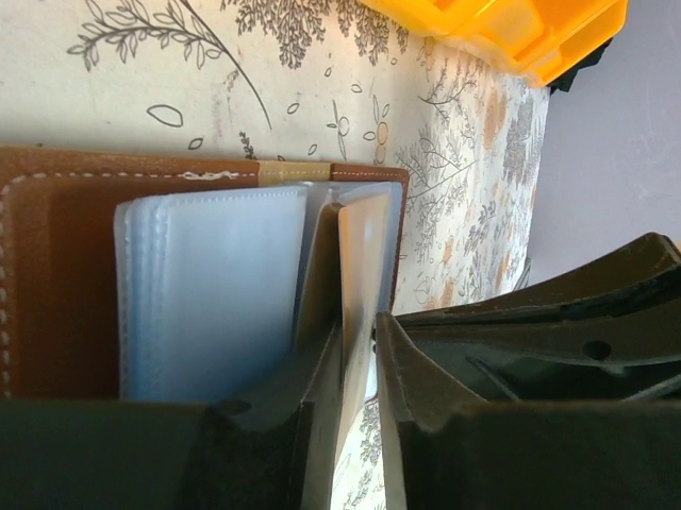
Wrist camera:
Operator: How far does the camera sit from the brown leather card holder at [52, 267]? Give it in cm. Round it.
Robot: 7 centimeters.
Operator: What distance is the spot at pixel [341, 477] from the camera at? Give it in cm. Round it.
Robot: 21 centimeters.
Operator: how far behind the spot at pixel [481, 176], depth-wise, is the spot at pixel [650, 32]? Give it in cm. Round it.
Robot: 28 centimeters.
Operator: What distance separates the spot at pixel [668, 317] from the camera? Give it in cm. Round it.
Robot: 16 centimeters.
